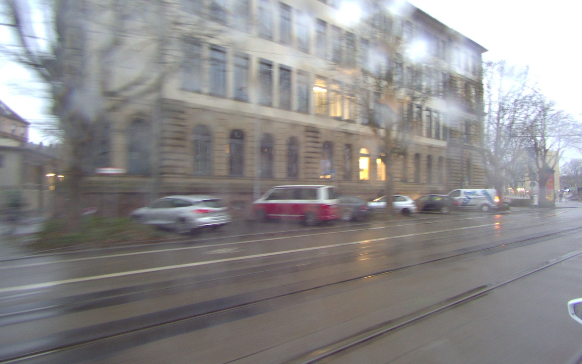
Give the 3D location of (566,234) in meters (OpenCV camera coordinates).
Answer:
(9.11, 1.62, 9.96)

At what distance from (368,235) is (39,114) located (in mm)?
11622

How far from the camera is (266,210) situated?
16.0 meters

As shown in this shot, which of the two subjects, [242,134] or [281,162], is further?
[281,162]

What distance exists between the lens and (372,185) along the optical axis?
1042 inches

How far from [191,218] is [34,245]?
14.9ft

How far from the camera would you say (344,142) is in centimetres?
2562

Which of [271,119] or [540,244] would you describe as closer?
[540,244]

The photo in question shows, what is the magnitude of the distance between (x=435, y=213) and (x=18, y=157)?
3424 cm

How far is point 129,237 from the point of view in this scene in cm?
968

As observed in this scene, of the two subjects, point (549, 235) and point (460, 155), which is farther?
point (460, 155)

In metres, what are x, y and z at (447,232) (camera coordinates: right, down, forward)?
(5.46, 1.65, 10.57)

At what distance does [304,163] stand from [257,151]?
3.92 metres

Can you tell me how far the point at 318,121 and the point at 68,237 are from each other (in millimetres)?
17742

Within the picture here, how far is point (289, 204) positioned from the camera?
1533 cm

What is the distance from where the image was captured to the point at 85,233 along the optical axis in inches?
362

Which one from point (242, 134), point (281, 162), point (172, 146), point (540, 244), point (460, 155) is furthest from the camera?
point (460, 155)

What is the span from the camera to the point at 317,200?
14.6 meters

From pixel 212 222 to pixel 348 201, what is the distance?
8.08 metres

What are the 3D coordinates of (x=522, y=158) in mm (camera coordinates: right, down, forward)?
(27763, -3046, 36191)

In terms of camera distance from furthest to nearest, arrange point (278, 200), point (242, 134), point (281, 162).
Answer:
point (281, 162) → point (242, 134) → point (278, 200)

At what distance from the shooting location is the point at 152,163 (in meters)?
17.0

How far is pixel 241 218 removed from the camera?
15.8 m
